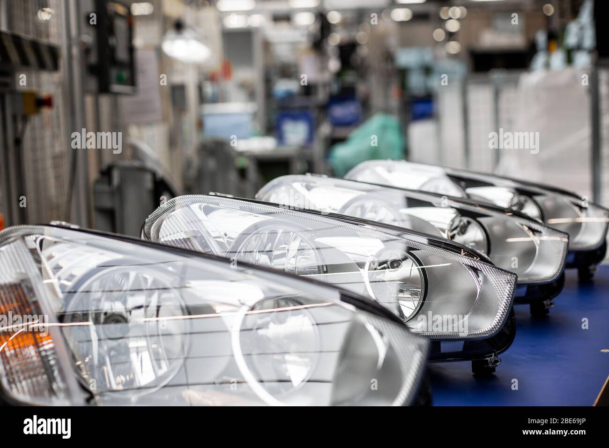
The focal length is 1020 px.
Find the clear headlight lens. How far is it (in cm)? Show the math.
Pixel: (347, 259)
Edge pixels: (156, 210), (509, 304)
Size in the image = sqrt((509 - 156)**2 + (304 - 210)**2) = 365 px
Actual size ~ 52.0 cm
Depth = focal length * actual size / size in the image = 1020 * 52.0 / 365 = 145.3 cm
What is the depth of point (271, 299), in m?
1.289
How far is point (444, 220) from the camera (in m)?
1.589
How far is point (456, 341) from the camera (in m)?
1.397
